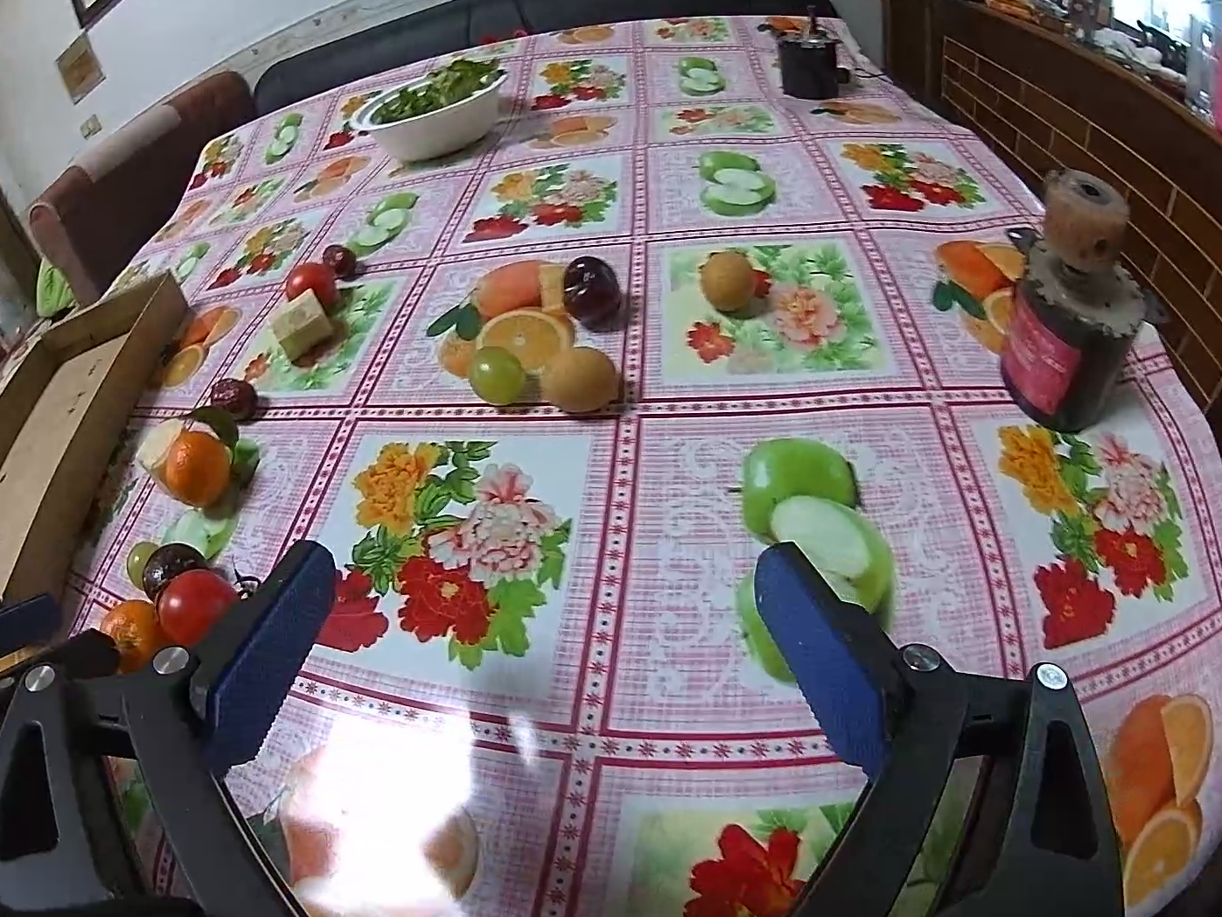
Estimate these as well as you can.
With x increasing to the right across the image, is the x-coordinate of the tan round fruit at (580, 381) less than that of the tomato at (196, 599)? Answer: No
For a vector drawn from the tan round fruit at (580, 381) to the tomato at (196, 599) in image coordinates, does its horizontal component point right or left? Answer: Left
